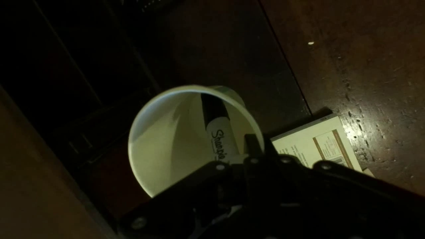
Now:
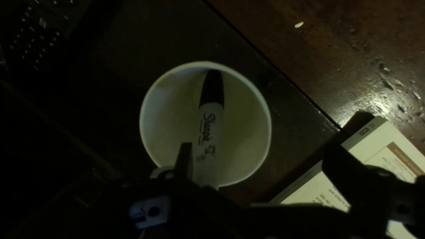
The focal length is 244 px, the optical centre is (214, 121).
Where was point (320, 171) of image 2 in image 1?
[290, 134]
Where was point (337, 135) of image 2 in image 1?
[307, 116]
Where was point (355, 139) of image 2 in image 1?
[316, 122]
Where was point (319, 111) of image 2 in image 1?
[303, 99]
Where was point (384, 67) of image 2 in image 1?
[349, 86]
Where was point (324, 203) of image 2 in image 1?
[285, 154]
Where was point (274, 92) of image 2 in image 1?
[281, 78]
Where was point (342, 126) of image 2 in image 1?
[312, 112]
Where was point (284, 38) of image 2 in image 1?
[299, 47]
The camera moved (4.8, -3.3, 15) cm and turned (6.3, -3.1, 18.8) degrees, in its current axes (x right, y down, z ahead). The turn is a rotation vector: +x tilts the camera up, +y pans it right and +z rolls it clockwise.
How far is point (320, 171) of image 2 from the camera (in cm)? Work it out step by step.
Match in image 1: (290, 134)
Lens distortion: small
Corrected for the turn = (290, 134) rotated by (-6.3, 3.1, -18.8) degrees = (310, 133)
Disparity in y = 133 − 171 = -38 px
Pixels from centre = 133 − 121 = 12 px
Depth = (focal length × move down − pixels from centre × move ahead) ÷ disparity = (244 × (-3.3) − 12 × 15) ÷ (-38) = (-805.2 − 180) ÷ (-38) = -985.2 ÷ (-38) = 25.9 cm
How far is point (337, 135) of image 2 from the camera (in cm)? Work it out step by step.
Match in image 1: (307, 116)
Lens distortion: small
Corrected for the turn = (307, 116) rotated by (-6.3, 3.1, -18.8) degrees = (320, 110)
Disparity in y = 110 − 135 = -25 px
Pixels from centre = 110 − 121 = -11 px
Depth = (focal length × move down − pixels from centre × move ahead) ÷ disparity = (244 × (-3.3) − (-11) × 15) ÷ (-25) = (-805.2 − (-165)) ÷ (-25) = -640.2 ÷ (-25) = 25.6 cm
